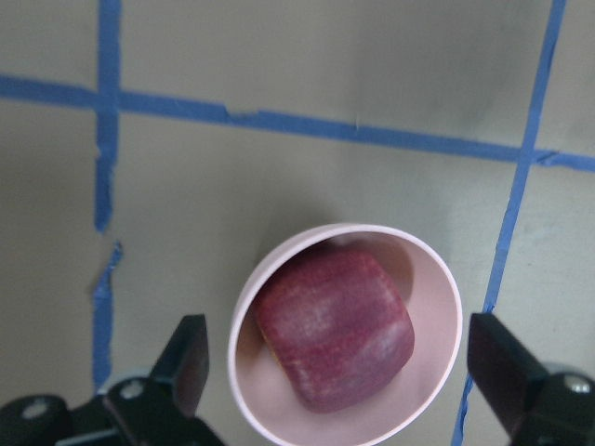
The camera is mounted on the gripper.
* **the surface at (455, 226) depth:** 27.3 cm
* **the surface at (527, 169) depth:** 27.7 cm
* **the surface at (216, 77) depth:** 21.3 cm
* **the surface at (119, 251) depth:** 22.0 cm
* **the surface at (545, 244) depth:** 29.6 cm
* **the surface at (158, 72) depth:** 20.5 cm
